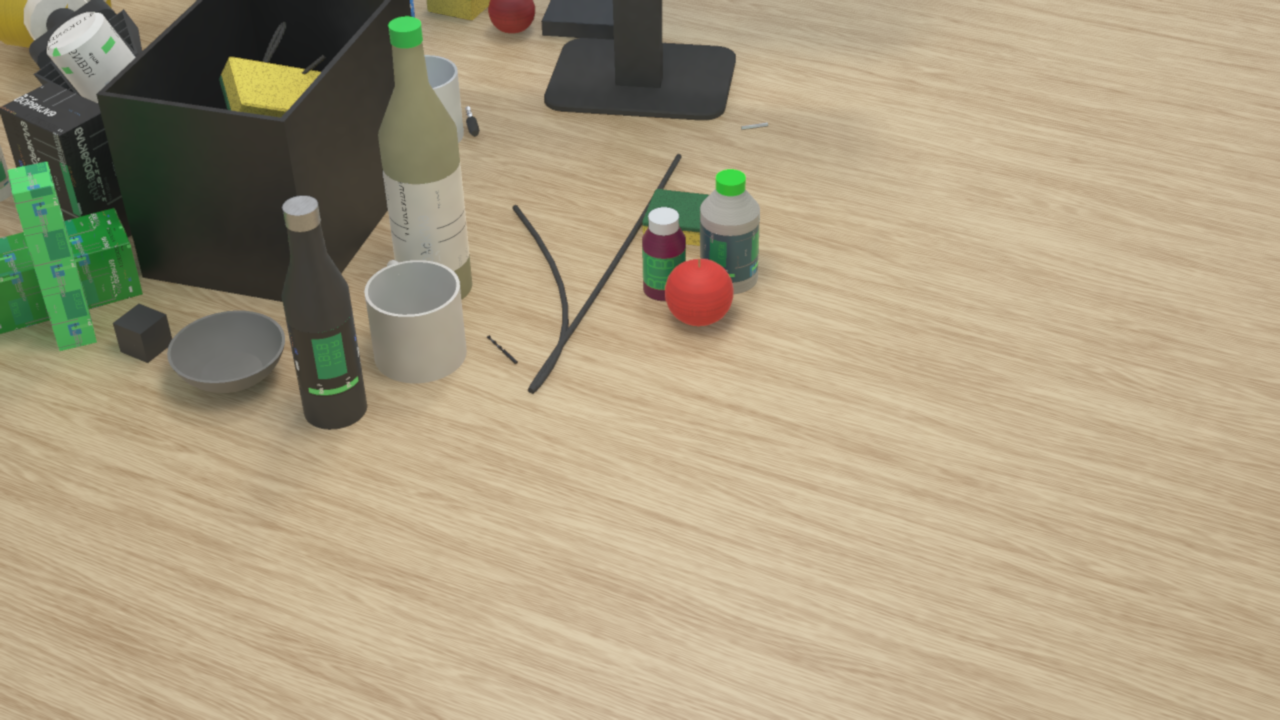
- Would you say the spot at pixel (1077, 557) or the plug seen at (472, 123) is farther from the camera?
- The plug seen at (472, 123)
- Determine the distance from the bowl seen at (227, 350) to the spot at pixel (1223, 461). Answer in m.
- ~0.95 meters
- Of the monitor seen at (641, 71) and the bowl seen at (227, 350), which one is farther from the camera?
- The monitor
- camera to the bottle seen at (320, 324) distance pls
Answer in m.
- ~1.50 meters
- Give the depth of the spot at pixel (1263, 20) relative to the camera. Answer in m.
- ~2.16 meters
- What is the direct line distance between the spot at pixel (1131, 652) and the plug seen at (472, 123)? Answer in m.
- ~1.00 meters
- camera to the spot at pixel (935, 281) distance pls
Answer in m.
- ~1.74 meters
